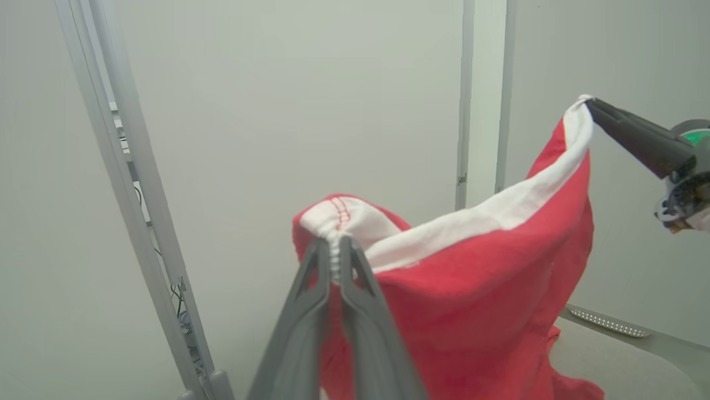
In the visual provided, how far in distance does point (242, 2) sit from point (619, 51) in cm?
75.0

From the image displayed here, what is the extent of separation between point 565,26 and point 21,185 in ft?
3.45

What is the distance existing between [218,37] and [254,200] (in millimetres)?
265

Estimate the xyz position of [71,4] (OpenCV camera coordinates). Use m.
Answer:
(-0.352, -0.245, 0.385)

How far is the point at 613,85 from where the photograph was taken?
71.6 cm

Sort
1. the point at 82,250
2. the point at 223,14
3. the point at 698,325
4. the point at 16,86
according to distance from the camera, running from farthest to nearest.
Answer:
1. the point at 698,325
2. the point at 223,14
3. the point at 82,250
4. the point at 16,86

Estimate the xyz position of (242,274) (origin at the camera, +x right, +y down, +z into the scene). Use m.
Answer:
(-0.211, 0.140, 0.585)

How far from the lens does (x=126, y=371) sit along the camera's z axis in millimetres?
489

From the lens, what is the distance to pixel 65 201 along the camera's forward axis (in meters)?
0.41

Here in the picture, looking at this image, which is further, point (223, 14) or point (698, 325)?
point (698, 325)

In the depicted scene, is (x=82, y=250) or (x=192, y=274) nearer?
(x=82, y=250)

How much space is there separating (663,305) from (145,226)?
1.09 meters

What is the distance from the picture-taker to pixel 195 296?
1.784 ft

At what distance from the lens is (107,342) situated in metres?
0.47

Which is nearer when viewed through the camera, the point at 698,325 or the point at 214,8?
the point at 214,8

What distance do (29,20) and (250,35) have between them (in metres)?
0.28

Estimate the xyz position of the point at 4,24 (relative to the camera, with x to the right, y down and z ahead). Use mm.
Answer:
(-407, -207, 346)

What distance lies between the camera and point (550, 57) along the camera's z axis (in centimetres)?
79.6

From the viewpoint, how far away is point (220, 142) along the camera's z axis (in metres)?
0.53

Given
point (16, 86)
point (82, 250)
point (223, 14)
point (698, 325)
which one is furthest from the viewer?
point (698, 325)

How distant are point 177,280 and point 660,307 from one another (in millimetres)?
1050

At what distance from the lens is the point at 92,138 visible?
420mm

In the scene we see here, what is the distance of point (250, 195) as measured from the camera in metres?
0.58
